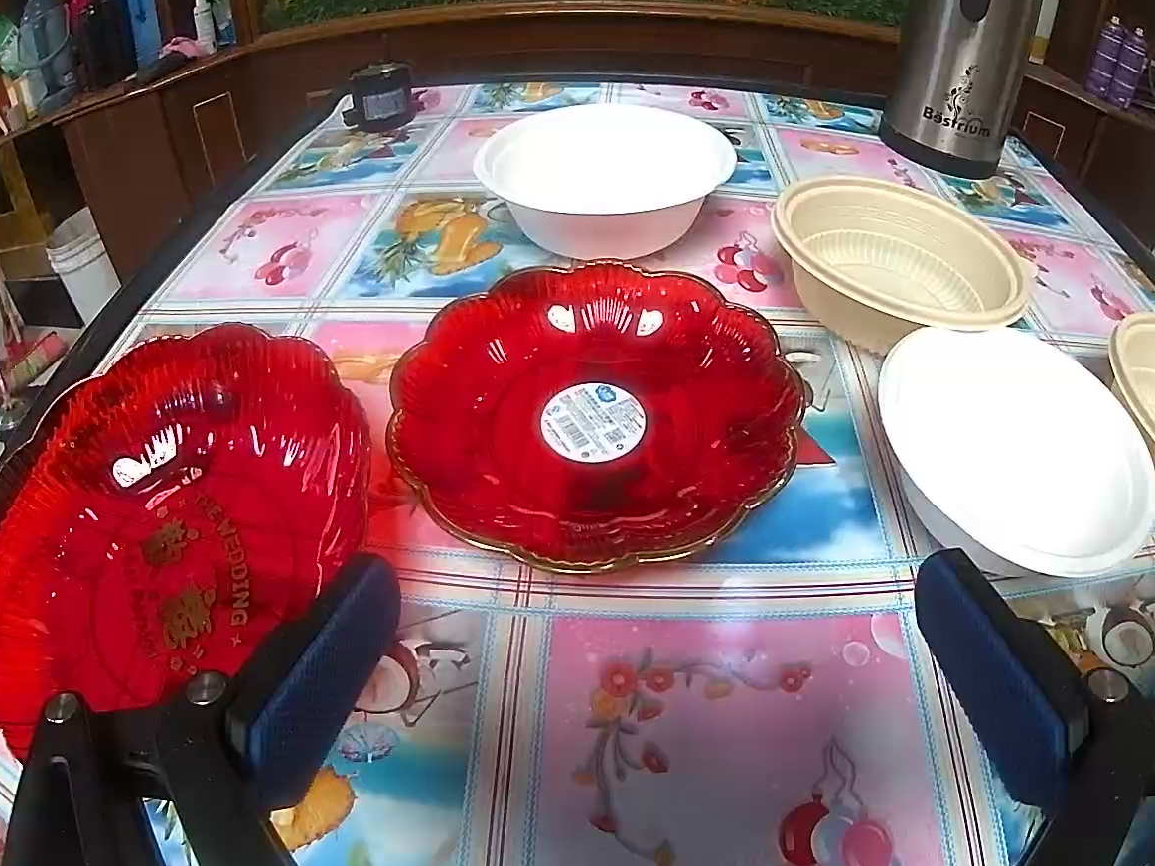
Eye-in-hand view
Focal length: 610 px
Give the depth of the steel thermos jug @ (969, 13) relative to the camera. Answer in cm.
38.1 cm
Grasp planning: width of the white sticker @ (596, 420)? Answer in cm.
4.5 cm
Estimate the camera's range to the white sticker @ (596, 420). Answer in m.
0.257 m
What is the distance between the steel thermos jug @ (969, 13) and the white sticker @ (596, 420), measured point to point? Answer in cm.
43.3 cm
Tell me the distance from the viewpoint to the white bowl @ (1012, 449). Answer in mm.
258 mm
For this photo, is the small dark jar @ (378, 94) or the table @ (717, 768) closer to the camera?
The table
